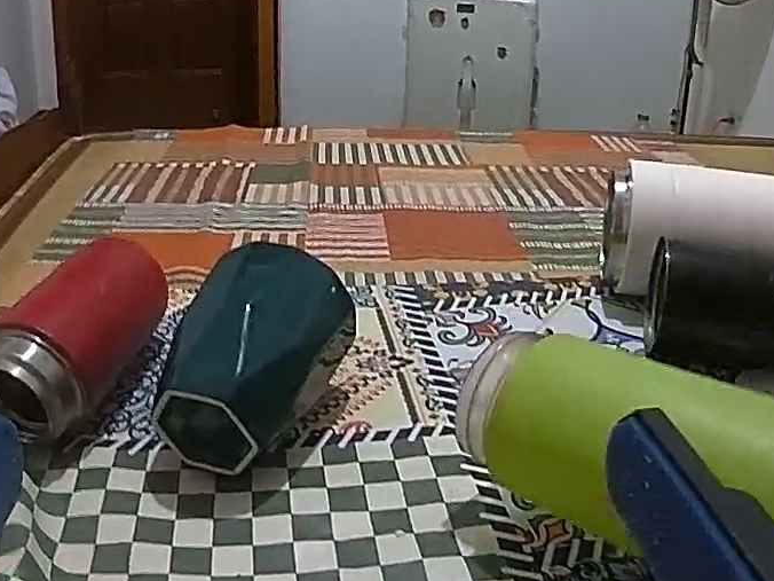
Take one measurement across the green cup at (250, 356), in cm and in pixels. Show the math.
True span ≈ 10.1 cm
Edge pixels: (185, 460), (314, 257)
Apparent span = √((314 - 185)² + (460 - 257)²) = 241 px
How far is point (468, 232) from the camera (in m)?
0.971
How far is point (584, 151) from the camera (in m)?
1.342
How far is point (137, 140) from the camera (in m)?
1.396
